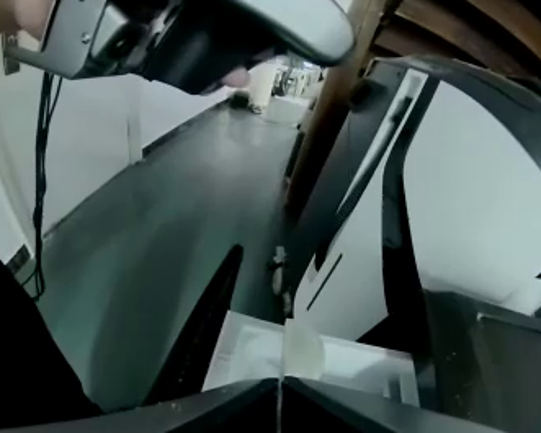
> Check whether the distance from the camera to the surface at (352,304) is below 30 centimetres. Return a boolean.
False
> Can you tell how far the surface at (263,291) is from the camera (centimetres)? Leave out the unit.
109.9
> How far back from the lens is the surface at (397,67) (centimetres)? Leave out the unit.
49.1
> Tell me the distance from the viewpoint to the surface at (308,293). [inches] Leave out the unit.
28.2
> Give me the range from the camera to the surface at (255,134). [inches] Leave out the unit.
112.9
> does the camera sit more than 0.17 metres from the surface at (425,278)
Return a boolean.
True
